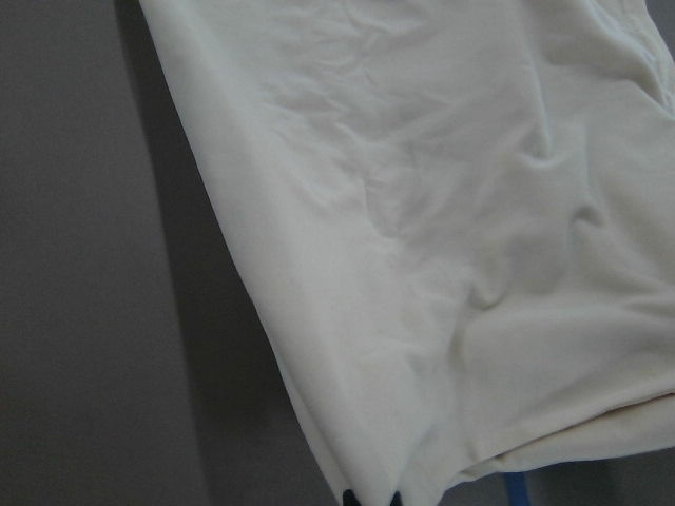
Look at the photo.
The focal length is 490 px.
Measured from the camera, pixel 571,362 is 21.1 centimeters away.
Pixel 496,25 is at a depth of 25.6 centimeters.
Of pixel 75,350 and pixel 456,193, the camera is closer to pixel 75,350.
Between pixel 492,162 and pixel 276,443, the object deeper in the scene is pixel 492,162.
The camera's distance to pixel 264,347 comes out to 20.1 centimeters.
Measured point to point, pixel 492,162 and pixel 276,443 are 15.9 centimeters apart.
